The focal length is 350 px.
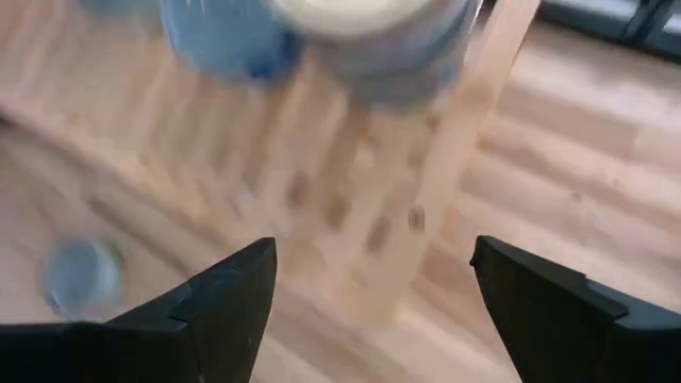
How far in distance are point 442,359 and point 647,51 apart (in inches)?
13.43

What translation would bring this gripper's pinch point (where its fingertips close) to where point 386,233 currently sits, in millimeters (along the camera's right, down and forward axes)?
(10, 3, 72)

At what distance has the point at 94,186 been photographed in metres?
0.45

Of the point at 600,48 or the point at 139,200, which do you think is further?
the point at 139,200

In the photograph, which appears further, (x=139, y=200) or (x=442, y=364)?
(x=139, y=200)

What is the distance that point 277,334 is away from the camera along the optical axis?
36.0 centimetres

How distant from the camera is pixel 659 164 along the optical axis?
11.90 inches

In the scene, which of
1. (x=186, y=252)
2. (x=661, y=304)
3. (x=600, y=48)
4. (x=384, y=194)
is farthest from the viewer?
(x=186, y=252)

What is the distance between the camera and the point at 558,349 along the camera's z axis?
70 mm

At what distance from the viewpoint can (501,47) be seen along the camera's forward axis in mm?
182

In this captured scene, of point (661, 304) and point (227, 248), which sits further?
point (227, 248)

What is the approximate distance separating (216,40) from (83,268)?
400 mm

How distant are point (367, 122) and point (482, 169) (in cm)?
19.0

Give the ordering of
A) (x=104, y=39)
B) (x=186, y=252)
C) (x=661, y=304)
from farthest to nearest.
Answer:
(x=186, y=252)
(x=661, y=304)
(x=104, y=39)

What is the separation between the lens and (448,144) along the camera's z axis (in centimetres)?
18.0

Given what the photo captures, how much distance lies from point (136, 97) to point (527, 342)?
0.859 ft

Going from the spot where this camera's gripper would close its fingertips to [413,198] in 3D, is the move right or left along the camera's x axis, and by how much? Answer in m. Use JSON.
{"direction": "right", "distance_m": 0.024}

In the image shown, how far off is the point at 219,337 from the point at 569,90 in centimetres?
37.6

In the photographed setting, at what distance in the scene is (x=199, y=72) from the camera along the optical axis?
0.735ft

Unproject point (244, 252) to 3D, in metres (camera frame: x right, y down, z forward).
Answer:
(-0.027, 0.016, 0.090)

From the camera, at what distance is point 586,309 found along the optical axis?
6.3 cm

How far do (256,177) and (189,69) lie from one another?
9.1cm

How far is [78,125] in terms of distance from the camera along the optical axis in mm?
244

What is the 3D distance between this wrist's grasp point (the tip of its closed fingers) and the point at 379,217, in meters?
0.07

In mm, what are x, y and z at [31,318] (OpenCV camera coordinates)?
(-406, 162, 439)

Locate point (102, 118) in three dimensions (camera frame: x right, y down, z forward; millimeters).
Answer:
(-172, -52, 239)

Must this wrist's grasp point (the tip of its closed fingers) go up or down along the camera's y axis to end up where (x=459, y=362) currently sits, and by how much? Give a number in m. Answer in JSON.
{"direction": "down", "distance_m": 0.138}
